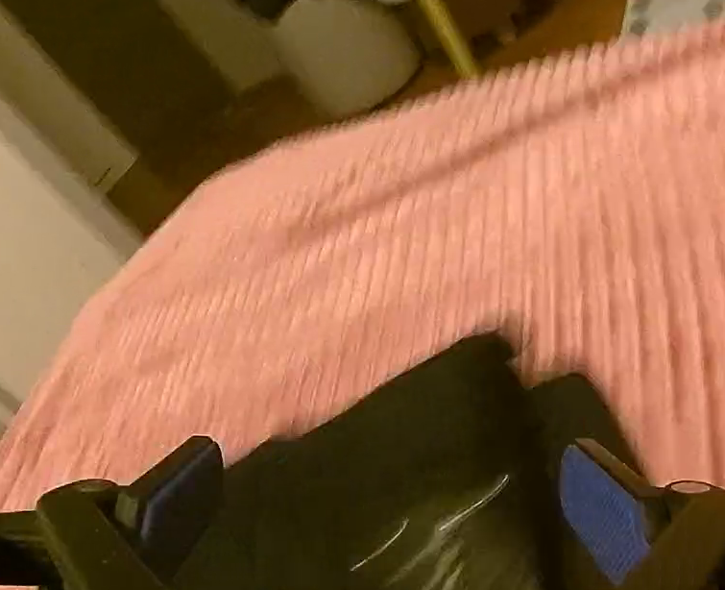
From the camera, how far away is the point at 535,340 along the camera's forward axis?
0.306 meters

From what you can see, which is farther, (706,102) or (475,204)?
(475,204)

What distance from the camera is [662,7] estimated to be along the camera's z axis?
141.3 centimetres

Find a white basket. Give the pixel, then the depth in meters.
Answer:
(342,46), 1.797 meters

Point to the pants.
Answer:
[428, 498]

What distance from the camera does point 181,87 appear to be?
8.979ft

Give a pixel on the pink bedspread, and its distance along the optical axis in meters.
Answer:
(716, 258), 0.268 meters

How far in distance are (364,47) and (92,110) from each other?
1734 mm

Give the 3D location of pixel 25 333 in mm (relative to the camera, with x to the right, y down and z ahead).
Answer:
(-706, 82, 1401)

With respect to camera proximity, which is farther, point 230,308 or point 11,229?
point 11,229

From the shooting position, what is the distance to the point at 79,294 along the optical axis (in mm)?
1501

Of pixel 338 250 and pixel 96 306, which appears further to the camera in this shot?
pixel 96 306

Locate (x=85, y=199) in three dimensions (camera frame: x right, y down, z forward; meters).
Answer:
(-0.622, -0.213, 1.536)

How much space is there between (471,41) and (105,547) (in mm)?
1754

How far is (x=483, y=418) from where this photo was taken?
0.238 m

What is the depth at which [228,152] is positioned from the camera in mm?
2607

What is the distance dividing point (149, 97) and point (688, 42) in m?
2.728

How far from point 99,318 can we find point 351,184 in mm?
316

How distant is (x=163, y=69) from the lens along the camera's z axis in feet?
8.828

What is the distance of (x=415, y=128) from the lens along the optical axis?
0.518 meters
